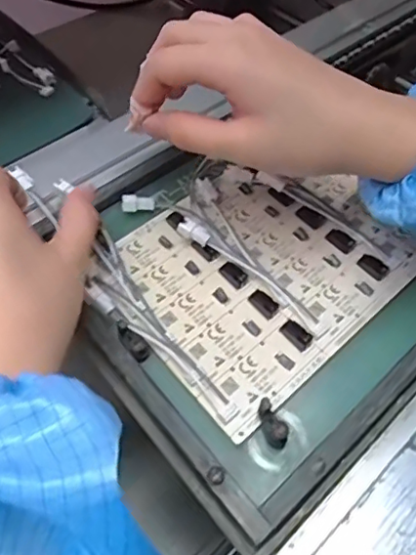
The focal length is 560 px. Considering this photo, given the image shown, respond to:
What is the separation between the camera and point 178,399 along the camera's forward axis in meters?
0.282

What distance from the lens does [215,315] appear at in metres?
0.308

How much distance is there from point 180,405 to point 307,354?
0.071m

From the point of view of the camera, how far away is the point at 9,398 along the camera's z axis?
180 millimetres

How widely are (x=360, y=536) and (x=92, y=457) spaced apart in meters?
0.133

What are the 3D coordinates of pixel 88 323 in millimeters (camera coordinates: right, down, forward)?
(-61, 23, 294)

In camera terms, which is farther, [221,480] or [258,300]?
[258,300]

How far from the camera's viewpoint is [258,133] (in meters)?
0.261

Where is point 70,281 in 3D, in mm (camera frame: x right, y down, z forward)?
(-60, 1, 246)

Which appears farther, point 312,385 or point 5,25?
point 5,25

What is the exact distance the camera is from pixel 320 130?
25.8cm

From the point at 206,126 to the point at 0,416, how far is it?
0.162 metres

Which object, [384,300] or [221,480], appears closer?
[221,480]

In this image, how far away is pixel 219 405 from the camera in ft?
0.925

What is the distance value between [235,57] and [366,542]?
0.216 m

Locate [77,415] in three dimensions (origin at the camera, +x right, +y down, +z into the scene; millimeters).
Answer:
(-40, 42, 182)

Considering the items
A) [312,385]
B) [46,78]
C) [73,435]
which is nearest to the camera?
[73,435]

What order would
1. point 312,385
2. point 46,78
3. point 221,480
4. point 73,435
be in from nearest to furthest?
point 73,435 → point 221,480 → point 312,385 → point 46,78

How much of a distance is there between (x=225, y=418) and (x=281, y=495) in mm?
42

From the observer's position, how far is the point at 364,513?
0.251 m

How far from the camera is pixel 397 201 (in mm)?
268

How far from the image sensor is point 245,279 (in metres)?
0.316

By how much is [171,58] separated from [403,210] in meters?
0.136
